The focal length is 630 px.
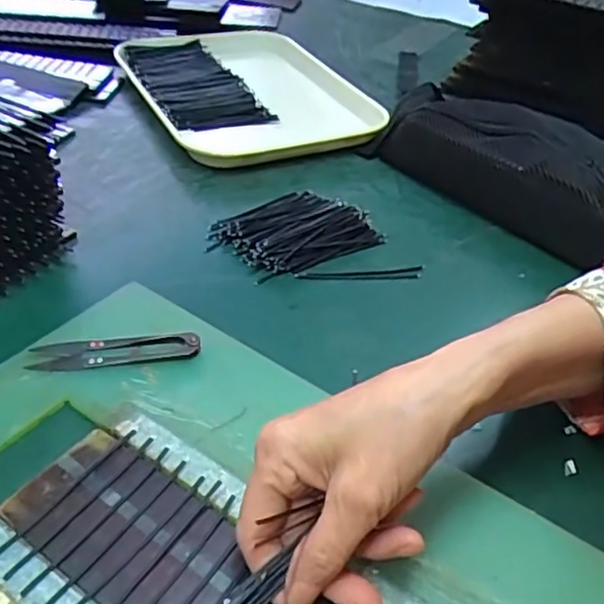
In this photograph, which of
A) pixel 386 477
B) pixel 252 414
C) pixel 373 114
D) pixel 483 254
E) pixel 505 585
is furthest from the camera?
pixel 373 114

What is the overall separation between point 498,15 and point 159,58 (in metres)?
0.373

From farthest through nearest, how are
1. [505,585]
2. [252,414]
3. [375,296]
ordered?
[375,296], [252,414], [505,585]

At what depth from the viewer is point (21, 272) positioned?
1.402ft

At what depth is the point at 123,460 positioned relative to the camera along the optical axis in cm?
33.2

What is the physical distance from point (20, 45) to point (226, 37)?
234 mm

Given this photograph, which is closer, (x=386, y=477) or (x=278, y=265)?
(x=386, y=477)

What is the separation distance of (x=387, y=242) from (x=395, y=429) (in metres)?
0.283

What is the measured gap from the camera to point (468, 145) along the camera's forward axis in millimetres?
544

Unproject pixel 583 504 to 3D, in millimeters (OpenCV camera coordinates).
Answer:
(155, 111, 345)

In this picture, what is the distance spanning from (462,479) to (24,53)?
615mm

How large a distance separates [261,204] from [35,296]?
0.198 m

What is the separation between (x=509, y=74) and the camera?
684mm

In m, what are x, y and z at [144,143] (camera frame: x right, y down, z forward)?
(-0.147, -0.148, 0.588)

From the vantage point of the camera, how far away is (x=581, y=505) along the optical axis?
343 mm

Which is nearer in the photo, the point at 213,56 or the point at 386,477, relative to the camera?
the point at 386,477

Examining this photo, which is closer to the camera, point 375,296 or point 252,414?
point 252,414

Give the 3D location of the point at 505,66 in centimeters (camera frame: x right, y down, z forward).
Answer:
(22.2, -25.8, 68.9)

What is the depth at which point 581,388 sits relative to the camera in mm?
343

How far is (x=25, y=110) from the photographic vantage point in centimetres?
41.4

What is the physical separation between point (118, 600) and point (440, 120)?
18.61 inches

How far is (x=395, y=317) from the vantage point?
1.486 feet

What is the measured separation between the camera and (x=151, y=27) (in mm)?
753
